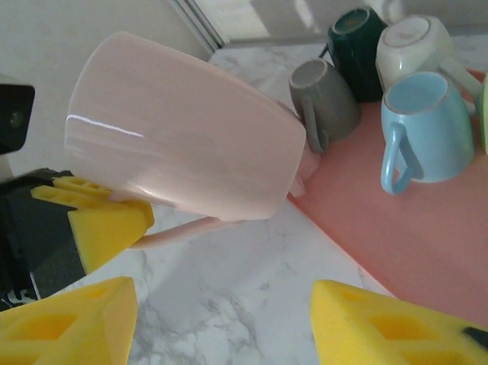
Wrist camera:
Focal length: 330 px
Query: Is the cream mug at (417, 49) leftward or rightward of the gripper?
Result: That's right.
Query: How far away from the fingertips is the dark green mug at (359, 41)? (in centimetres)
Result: About 40.3 centimetres.
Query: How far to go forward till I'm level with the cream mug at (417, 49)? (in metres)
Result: Estimated 0.292 metres.
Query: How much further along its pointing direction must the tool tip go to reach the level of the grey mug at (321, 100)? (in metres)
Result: Roughly 0.346 metres ahead of the tips.
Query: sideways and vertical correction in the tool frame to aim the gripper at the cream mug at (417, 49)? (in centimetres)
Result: To center the cream mug at (417, 49) on the tool axis, the gripper moves 20.1 centimetres to the right and 4.3 centimetres up.
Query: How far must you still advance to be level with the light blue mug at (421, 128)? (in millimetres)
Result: 230 millimetres along the approach axis.
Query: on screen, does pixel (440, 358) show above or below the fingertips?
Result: In the shot, pixel (440, 358) is below the fingertips.
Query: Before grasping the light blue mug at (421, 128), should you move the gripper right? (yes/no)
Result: Yes
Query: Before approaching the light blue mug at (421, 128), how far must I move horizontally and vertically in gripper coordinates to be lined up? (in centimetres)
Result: It's 18.8 centimetres to the right and 2.3 centimetres down.
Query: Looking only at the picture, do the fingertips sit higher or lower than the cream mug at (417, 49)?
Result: In the picture, the fingertips appear lower than the cream mug at (417, 49).
